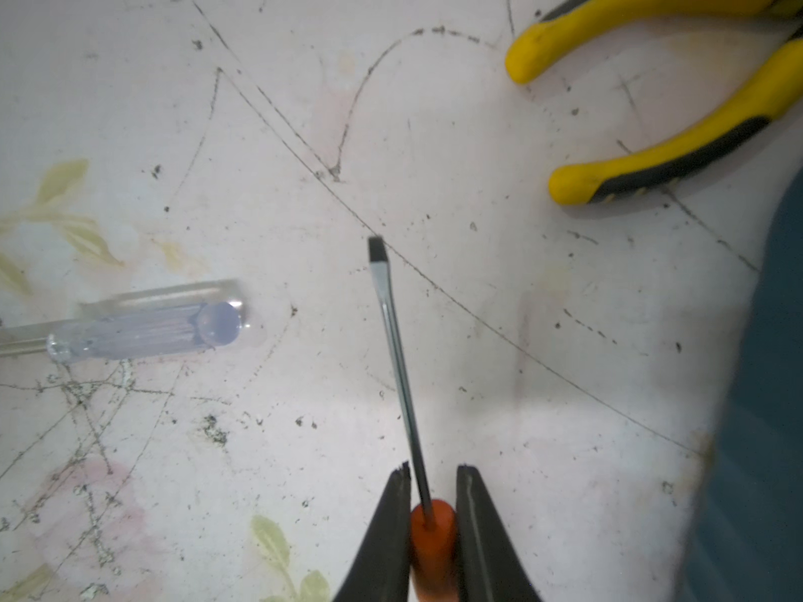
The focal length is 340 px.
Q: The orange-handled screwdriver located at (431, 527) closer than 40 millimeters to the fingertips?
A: Yes
